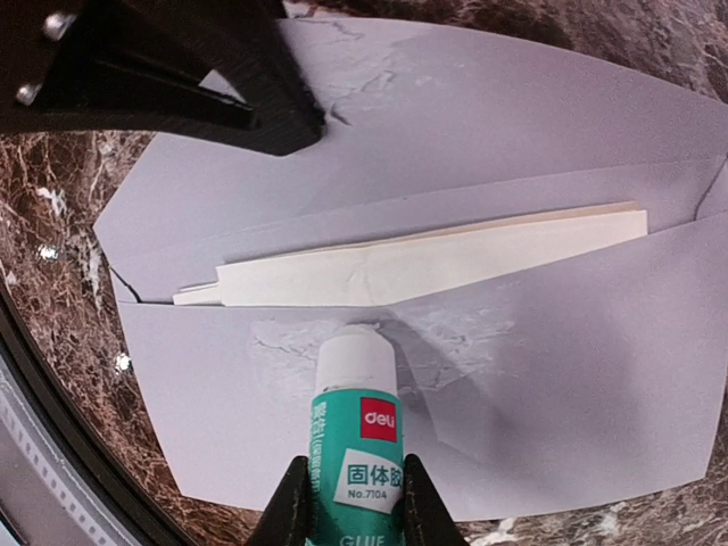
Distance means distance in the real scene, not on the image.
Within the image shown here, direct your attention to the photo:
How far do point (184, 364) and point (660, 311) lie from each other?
0.523 feet

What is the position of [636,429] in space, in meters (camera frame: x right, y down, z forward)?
(0.091, 0.050, 0.096)

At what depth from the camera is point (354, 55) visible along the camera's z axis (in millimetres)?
71

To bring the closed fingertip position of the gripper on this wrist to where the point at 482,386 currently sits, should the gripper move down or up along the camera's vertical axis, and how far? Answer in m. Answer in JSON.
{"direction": "up", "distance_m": 0.019}

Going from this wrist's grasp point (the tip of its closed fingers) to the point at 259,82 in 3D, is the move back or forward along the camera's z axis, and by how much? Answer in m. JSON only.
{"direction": "back", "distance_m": 0.029}

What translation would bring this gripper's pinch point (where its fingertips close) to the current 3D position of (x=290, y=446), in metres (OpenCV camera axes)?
(-0.022, 0.009, 0.033)

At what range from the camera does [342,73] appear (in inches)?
2.96

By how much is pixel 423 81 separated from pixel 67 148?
0.515 ft

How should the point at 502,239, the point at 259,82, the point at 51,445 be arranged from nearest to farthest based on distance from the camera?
the point at 259,82, the point at 502,239, the point at 51,445

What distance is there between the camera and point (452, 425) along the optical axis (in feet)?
0.363

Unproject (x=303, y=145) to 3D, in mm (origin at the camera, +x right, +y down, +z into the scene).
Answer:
(-12, -31, 89)

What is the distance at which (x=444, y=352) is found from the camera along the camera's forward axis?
10.8 cm

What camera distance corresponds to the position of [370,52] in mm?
71

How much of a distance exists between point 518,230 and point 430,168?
0.028 metres

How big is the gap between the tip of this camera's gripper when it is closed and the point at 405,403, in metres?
0.028

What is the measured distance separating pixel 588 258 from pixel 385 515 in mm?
81

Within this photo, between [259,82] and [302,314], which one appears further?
[302,314]

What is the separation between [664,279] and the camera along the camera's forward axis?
0.085 metres

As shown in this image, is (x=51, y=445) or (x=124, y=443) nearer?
(x=124, y=443)

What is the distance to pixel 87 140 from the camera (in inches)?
5.24

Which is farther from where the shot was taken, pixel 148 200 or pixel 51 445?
pixel 51 445

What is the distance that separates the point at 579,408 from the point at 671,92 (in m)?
0.096

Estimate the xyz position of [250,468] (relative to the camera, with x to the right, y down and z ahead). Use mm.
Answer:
(-40, 75, 135)

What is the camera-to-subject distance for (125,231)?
12.9 centimetres

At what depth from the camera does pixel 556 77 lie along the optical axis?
0.264ft

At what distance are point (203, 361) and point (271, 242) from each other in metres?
0.053

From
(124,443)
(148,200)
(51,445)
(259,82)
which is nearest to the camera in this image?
(259,82)
